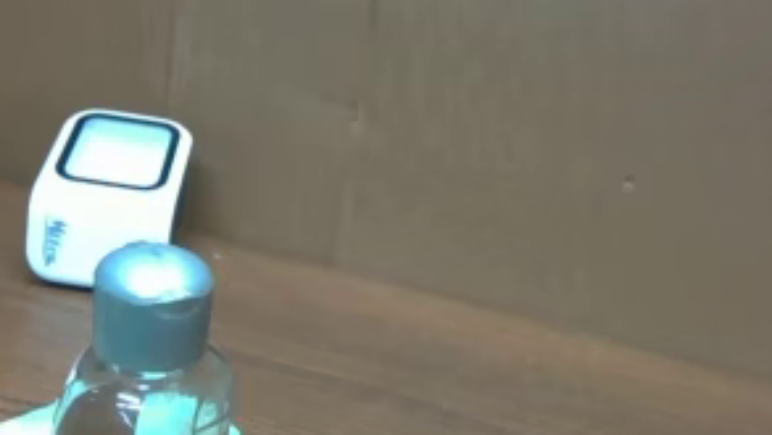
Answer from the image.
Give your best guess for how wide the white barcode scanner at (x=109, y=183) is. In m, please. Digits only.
0.090
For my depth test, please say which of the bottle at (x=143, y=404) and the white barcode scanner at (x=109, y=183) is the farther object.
white barcode scanner
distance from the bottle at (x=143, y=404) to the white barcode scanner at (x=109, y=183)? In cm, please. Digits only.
35.4
